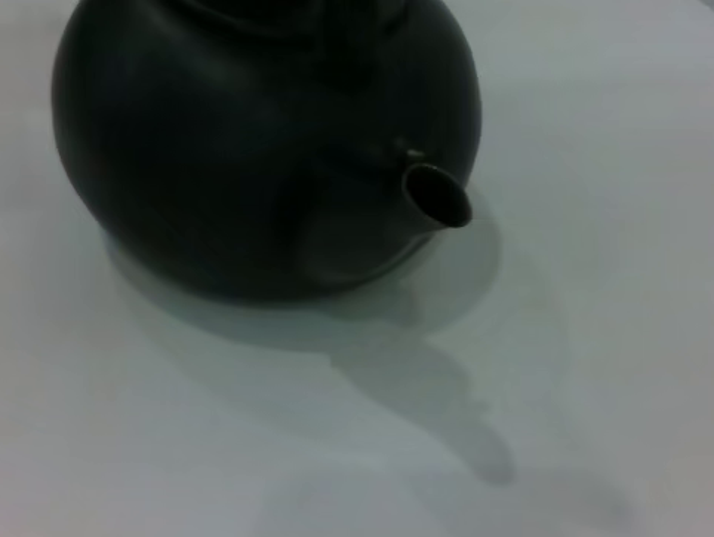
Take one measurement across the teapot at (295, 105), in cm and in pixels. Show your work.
True span: about 12.5 cm
Edges: (52, 105), (480, 105)
Apparent span = 480 - 52 = 428 px
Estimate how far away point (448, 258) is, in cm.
31.1
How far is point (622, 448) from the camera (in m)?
0.259
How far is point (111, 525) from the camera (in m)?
0.220
